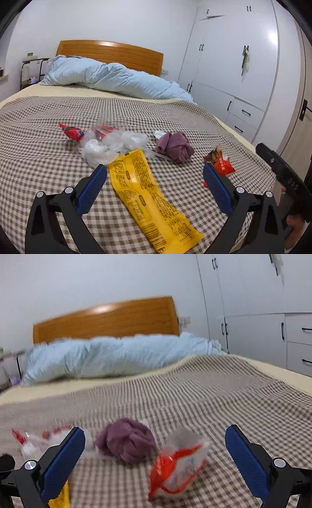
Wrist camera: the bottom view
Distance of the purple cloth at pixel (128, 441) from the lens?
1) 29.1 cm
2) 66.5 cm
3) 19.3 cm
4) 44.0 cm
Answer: 1)
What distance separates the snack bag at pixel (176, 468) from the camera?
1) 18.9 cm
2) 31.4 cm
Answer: 1)
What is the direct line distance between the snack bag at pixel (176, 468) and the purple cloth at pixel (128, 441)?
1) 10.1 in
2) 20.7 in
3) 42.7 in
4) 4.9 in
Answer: 4)
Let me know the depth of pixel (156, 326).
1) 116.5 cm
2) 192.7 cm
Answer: 2)
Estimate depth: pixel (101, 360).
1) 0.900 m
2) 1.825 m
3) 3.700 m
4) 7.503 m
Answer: 1)
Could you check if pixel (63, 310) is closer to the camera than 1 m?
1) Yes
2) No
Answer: 2)
